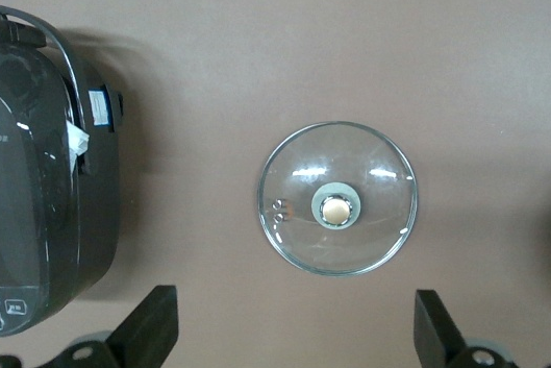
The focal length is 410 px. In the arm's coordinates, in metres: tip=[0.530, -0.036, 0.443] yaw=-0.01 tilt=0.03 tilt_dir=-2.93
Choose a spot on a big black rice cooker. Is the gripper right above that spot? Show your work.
Big black rice cooker: pixel (38, 206)
Spot straight below the gripper: (323, 172)
Error right in the picture ≈ -0.308 m
Error up in the picture ≈ -0.011 m
Picture right, in the arm's axes = (cos(yaw), sin(yaw)) = (cos(-0.01), sin(-0.01)) = (1.000, -0.010)
Picture up, in the arm's axes = (-sin(yaw), cos(yaw)) = (0.010, 1.000)
Move = error right · picture right + error up · picture up = -0.308 · (1.000, -0.010) + (-0.011) · (0.010, 1.000) = (-0.308, -0.008) m
Goal = tip + move = (0.530, -0.036) + (-0.308, -0.008) = (0.222, -0.044) m
Distance to move = √((-0.308)² + (-0.008)²) = 0.308 m
Lined up (within 0.02 m)? 0.308 ≥ 0.02, so no
